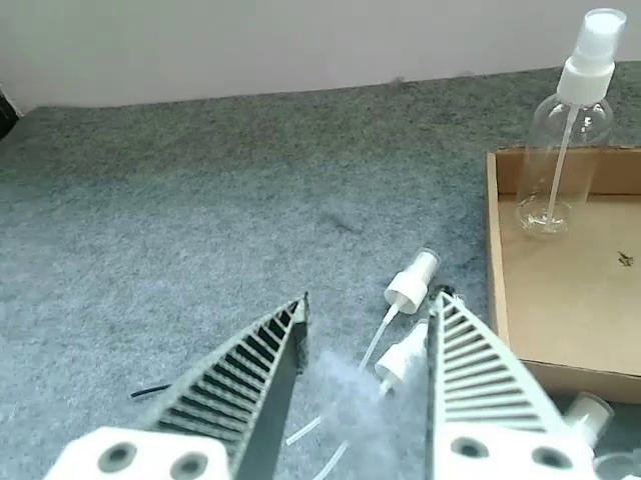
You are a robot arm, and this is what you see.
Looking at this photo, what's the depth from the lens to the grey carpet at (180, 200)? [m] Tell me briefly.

The camera is 0.396 metres from the grey carpet at (180, 200).

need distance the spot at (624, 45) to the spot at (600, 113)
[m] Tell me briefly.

I'd say 0.226 metres.

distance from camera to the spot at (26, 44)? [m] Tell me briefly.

Roughly 0.473 metres from the viewpoint.

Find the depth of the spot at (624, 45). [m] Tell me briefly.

Estimated at 0.396 metres.

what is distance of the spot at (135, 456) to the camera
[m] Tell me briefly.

I'd say 0.075 metres.

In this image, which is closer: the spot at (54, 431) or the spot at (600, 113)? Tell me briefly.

The closer one is the spot at (600, 113).

